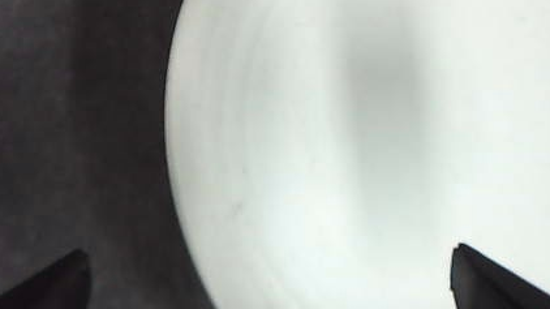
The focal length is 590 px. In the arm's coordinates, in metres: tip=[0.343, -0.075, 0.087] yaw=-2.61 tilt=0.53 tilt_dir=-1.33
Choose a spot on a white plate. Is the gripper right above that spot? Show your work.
White plate: pixel (426, 52)
Going straight down, the gripper lands at: (249, 248)
Offset right in the image ≈ 0.061 m
Offset up in the image ≈ 0.063 m
Image right, in the arm's axes = (cos(yaw), sin(yaw)) = (cos(-2.61), sin(-2.61)) = (-0.862, -0.507)
Image up, in the arm's axes = (-sin(yaw), cos(yaw)) = (0.507, -0.862)
Move = offset right · image right + offset up · image up = 0.061 · (-0.862, -0.507) + 0.063 · (0.507, -0.862) = (-0.021, -0.085) m
Target = tip + move = (0.343, -0.075) + (-0.021, -0.085) = (0.322, -0.160) m
Distance to move = √((-0.021)² + (-0.085)²) = 0.088 m
Lined up (within 0.02 m)? 0.088 ≥ 0.02, so no
